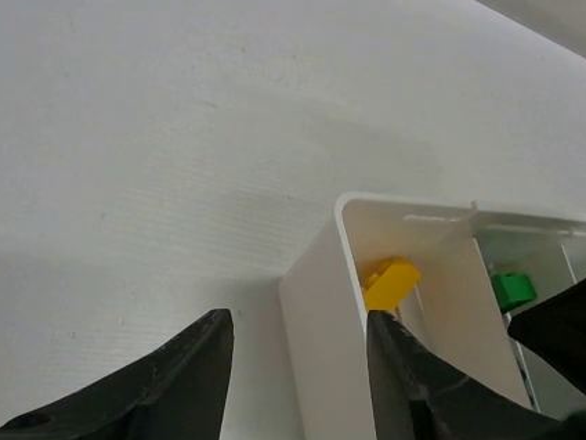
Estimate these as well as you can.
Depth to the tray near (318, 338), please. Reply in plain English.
About 27.1 cm.
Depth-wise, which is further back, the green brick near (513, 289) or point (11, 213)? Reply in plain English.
The more distant is the green brick near (513, 289).
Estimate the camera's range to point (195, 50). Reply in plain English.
It's about 38.8 cm away.
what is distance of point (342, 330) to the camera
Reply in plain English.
It's about 24.8 cm away.
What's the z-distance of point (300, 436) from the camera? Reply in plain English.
It's about 28.9 cm away.
